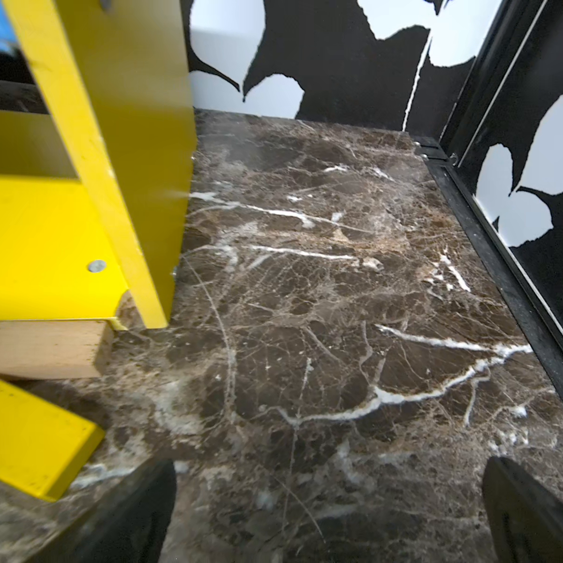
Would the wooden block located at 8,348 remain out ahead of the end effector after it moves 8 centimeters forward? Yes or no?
No
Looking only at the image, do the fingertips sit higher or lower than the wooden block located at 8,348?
Lower
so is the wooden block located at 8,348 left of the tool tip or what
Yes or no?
Yes
